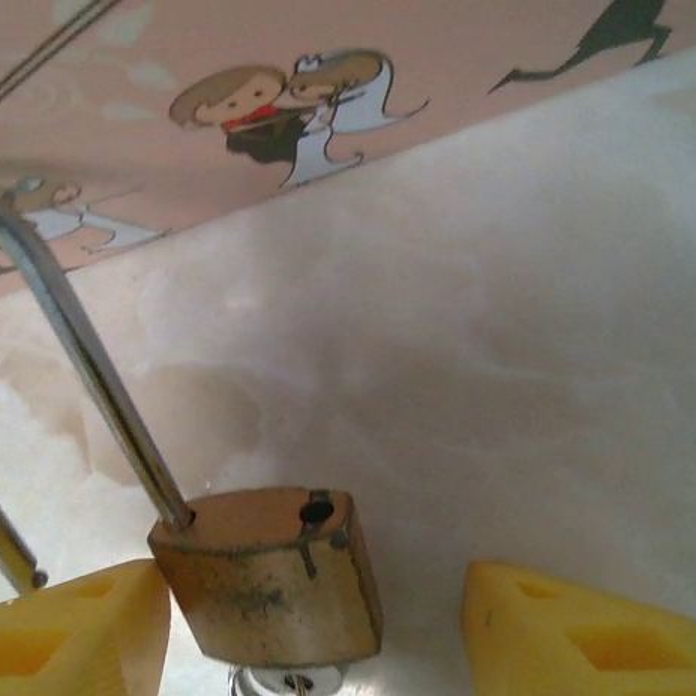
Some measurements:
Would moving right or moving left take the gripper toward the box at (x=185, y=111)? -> left
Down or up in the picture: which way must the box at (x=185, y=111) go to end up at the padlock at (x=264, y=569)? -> down
